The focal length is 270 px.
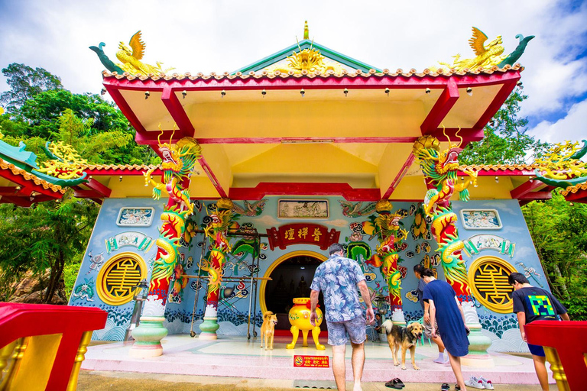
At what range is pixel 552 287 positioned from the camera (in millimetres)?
7398

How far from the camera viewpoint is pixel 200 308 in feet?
24.1

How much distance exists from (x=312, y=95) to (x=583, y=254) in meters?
9.52

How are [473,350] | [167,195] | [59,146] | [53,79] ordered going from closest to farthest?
[473,350] < [59,146] < [167,195] < [53,79]

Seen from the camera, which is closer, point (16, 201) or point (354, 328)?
point (354, 328)

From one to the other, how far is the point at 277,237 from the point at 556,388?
585 cm

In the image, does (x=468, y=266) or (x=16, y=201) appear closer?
(x=16, y=201)

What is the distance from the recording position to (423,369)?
10.7 feet

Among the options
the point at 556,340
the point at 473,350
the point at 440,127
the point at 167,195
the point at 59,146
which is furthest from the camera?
the point at 167,195

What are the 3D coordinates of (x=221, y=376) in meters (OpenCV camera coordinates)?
(-0.84, 2.10, 3.16)

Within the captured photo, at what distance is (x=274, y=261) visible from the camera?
7.65 meters

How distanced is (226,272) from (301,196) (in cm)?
295

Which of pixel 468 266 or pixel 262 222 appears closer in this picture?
pixel 468 266

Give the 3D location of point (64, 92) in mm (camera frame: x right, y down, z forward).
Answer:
(-15062, -6764, 17906)

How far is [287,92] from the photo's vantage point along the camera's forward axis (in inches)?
172

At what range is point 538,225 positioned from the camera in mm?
8055

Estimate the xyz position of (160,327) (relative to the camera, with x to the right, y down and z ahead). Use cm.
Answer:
(-190, 189, 388)

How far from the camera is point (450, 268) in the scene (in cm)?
395

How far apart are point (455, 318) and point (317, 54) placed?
4.26m

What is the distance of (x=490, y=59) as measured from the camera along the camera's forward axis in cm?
407

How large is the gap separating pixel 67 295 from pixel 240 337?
904cm

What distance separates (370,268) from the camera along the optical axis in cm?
736

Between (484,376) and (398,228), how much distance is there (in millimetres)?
3999
